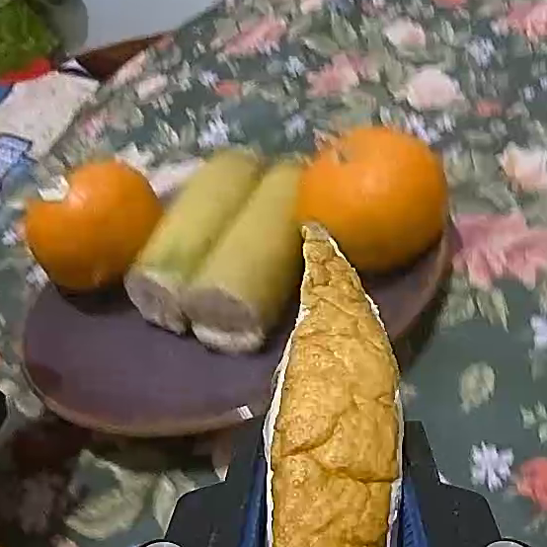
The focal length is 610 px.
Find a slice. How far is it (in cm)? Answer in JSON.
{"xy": [333, 529], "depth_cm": 8.7}
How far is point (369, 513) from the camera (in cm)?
8.9
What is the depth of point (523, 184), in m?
0.293
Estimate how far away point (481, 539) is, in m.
0.083
